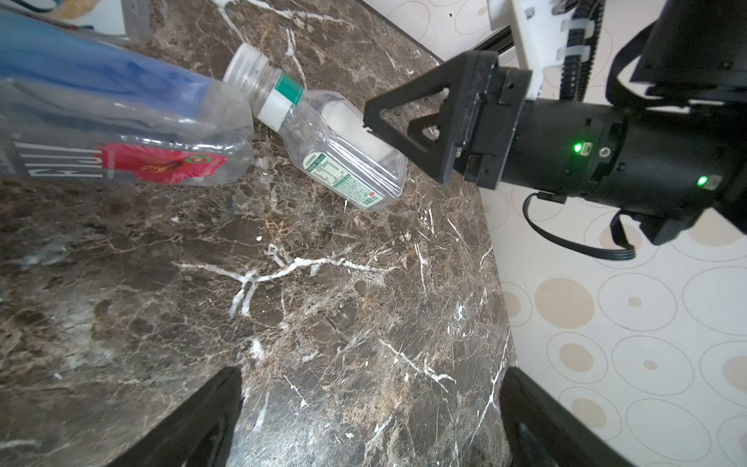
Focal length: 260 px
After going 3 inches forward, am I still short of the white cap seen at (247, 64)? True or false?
true

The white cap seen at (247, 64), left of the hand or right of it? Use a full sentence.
To center on the white cap seen at (247, 64), the arm must translate left.

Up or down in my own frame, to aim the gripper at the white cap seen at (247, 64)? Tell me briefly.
Move the gripper up.

